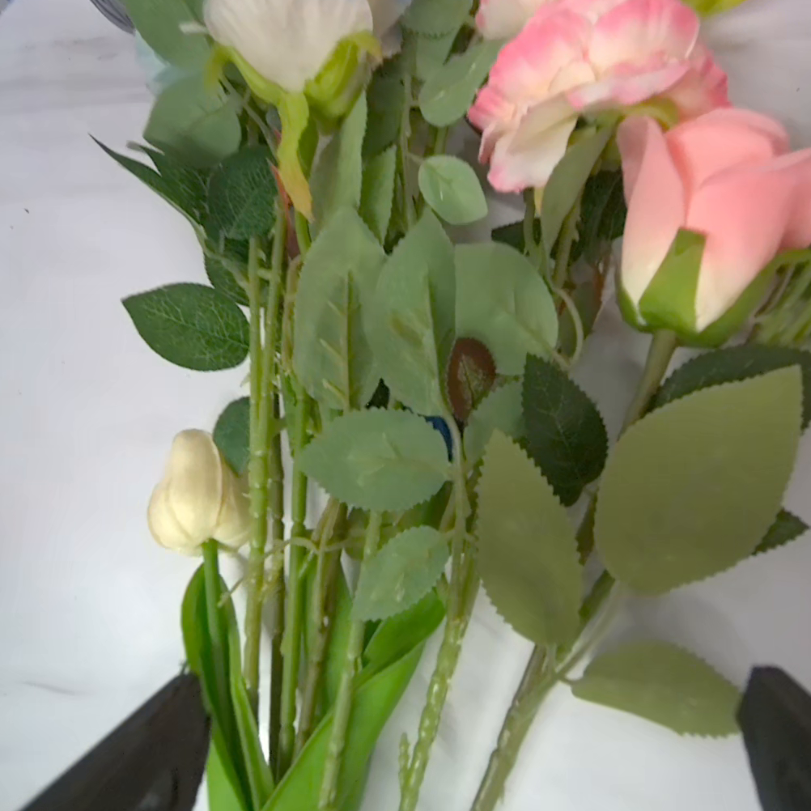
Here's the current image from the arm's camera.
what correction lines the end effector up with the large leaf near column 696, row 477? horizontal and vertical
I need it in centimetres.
Right 6.1 cm; up 0.5 cm
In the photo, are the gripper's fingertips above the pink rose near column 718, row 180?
No
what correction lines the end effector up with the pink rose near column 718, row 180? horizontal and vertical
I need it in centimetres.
Right 6.3 cm; up 7.4 cm
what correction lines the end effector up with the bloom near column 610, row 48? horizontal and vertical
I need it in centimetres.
Right 3.6 cm; up 10.3 cm
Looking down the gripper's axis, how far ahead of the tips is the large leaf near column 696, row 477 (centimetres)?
Around 6.4 cm
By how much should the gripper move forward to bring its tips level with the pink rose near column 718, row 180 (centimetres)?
Around 8.9 cm
